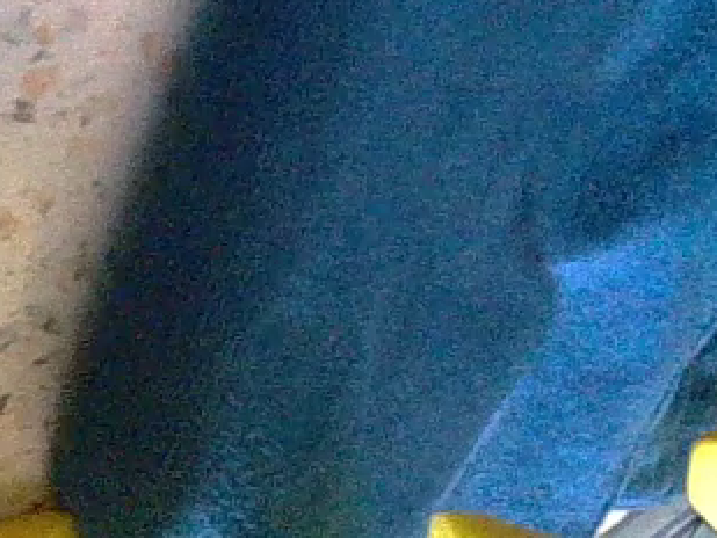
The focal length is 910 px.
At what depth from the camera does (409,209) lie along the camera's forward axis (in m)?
0.09

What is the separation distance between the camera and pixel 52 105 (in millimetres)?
61

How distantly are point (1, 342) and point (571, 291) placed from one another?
0.08m

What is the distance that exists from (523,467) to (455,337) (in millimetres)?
39

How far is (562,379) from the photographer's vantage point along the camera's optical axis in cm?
13.1

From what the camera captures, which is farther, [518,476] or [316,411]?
[518,476]

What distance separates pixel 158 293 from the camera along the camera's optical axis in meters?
0.08

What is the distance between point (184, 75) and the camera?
0.217ft

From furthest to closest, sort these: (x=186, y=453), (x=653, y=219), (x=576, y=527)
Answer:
(x=576, y=527)
(x=653, y=219)
(x=186, y=453)

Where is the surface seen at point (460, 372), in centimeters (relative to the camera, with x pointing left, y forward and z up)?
(-1.1, 10.8, -1.2)

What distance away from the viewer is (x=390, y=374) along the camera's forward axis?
0.323ft

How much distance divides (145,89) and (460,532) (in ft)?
0.16

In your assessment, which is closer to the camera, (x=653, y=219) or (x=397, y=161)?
(x=397, y=161)

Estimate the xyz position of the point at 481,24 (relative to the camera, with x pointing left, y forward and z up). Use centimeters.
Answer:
(-1.1, 8.4, 2.2)

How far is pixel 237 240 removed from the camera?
0.08 m

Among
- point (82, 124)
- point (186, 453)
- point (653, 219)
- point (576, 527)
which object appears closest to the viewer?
point (82, 124)

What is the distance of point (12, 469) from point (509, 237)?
58 millimetres

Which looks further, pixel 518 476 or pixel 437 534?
pixel 518 476

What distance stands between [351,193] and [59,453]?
0.04m

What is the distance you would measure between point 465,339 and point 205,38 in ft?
0.17

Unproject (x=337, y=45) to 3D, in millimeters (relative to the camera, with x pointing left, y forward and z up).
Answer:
(2, 73, 18)

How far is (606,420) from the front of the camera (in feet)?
0.45

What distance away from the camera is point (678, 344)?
0.14m
